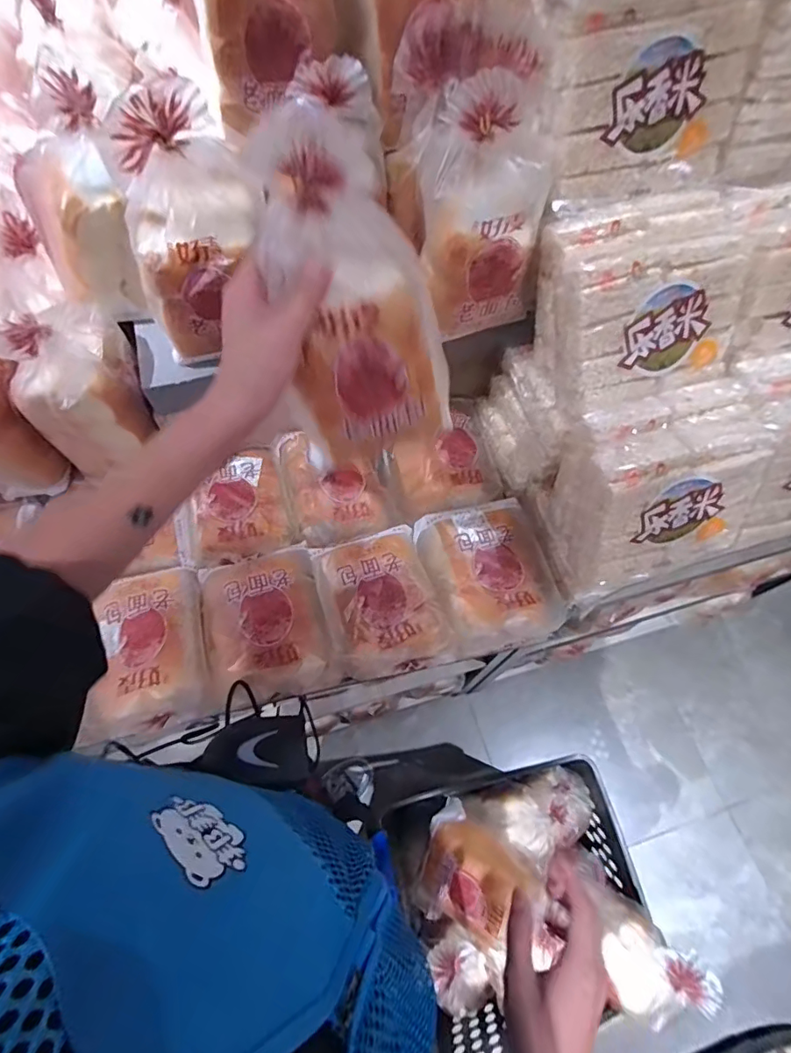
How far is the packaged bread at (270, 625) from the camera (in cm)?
63.3
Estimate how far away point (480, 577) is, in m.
0.667
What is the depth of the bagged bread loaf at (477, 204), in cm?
56.2
